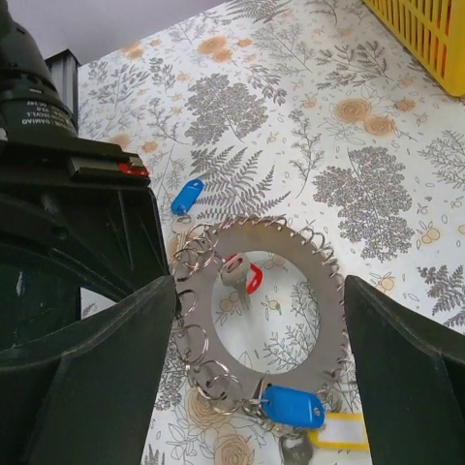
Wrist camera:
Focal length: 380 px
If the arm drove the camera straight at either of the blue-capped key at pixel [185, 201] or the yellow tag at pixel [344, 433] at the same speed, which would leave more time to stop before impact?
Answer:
The blue-capped key
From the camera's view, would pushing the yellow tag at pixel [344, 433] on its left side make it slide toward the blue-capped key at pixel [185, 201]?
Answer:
No
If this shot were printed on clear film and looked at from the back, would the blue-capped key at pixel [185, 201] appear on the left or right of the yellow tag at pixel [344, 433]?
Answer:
Right
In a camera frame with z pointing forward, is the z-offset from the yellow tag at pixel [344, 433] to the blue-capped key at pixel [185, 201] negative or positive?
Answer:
Positive
